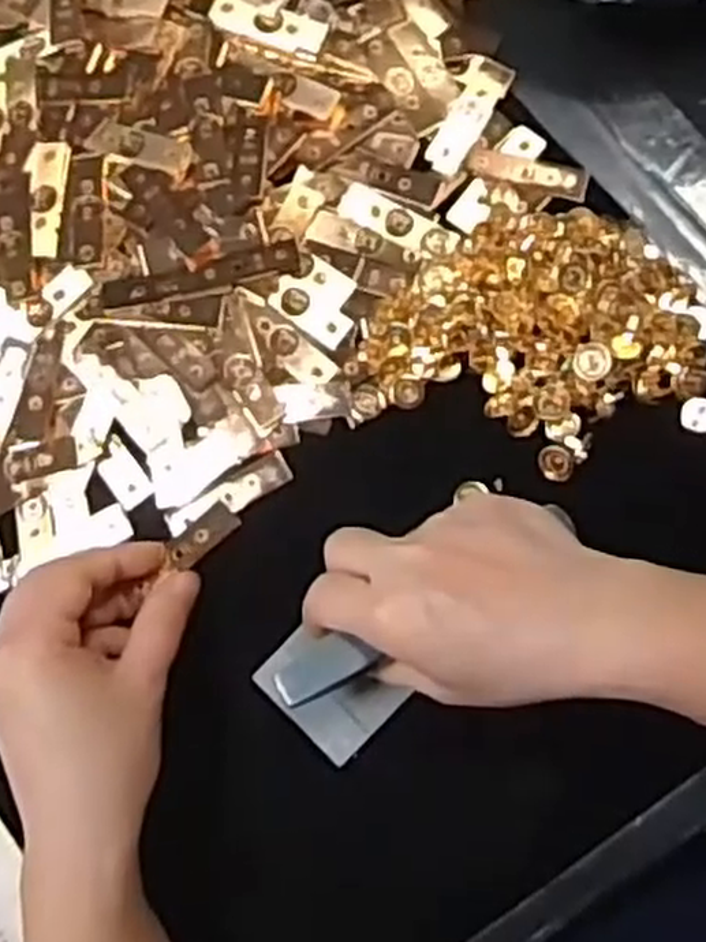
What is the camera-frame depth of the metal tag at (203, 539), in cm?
46.1
